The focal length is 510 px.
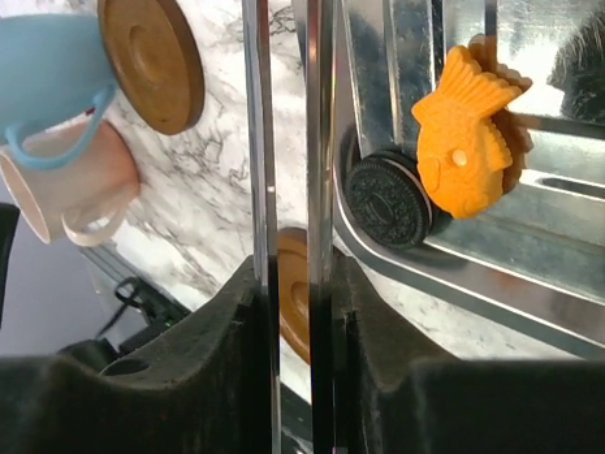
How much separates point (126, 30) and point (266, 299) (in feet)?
0.975

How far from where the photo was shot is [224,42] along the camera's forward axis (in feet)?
0.925

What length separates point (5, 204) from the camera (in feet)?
0.898

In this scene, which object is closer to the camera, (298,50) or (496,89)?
(496,89)

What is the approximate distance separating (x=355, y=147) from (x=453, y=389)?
0.702 feet

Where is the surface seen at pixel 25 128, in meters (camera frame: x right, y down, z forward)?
(-0.188, -0.067, 0.351)

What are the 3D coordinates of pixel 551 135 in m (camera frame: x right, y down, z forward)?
(0.086, -0.031, 0.171)

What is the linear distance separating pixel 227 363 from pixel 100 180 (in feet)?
1.321

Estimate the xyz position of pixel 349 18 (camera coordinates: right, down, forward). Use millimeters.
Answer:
(19, -86, 207)

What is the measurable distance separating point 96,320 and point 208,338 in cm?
83.1

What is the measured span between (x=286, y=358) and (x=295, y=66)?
24.7 centimetres

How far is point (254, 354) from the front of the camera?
90 millimetres

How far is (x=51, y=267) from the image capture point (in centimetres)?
75.9

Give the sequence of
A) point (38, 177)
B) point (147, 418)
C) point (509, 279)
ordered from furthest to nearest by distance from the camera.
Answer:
point (38, 177) → point (509, 279) → point (147, 418)

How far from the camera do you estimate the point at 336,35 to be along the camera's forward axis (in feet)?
0.708

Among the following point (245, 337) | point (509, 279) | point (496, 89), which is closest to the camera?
point (245, 337)

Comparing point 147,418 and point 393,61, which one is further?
point 393,61

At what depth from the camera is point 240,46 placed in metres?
0.274

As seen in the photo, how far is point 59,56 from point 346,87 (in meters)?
0.234

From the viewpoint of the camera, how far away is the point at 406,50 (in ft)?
0.641

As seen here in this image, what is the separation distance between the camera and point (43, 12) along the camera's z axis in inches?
18.05

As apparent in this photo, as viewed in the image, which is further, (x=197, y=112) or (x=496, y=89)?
(x=197, y=112)

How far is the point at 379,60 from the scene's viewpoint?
8.15 inches
